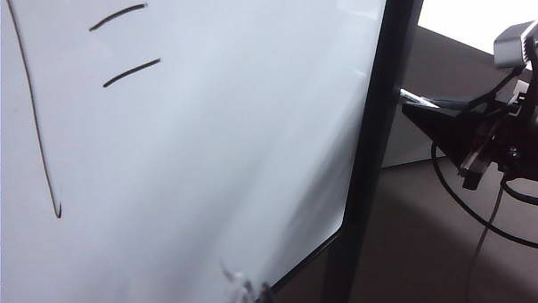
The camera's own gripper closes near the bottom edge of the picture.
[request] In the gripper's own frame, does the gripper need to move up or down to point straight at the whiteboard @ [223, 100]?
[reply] down
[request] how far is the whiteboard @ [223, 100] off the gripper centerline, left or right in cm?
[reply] 3.5 to the left
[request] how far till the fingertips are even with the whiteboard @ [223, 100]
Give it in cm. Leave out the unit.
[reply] 16.5
